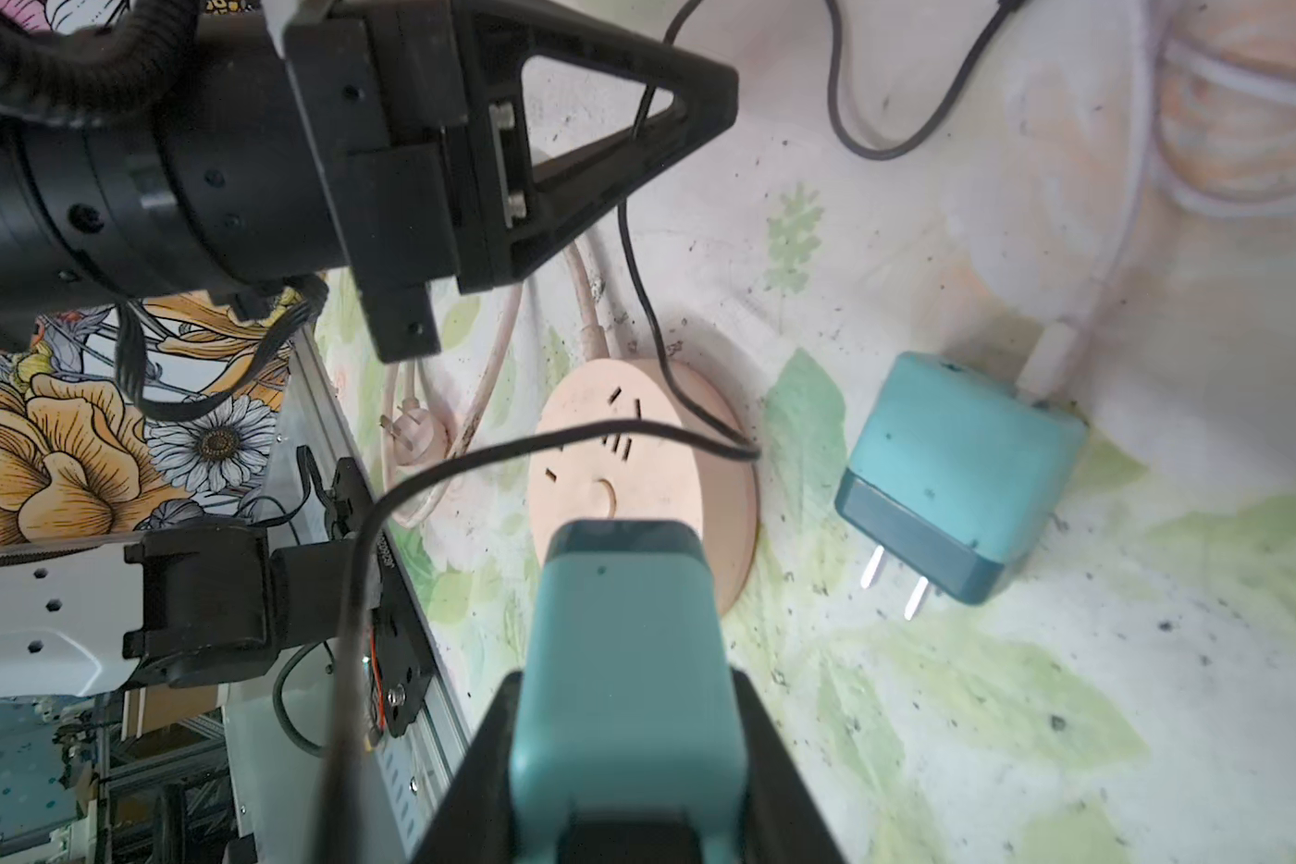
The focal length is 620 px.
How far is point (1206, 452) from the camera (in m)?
0.13
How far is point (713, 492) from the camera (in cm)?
20.1
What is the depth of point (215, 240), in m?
0.14
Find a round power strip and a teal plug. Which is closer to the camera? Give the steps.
Round power strip: pixel (616, 477), depth: about 22.7 cm
Teal plug: pixel (961, 462), depth: about 14.4 cm
Compare the depths: 14.4 < 22.7
Answer: teal plug
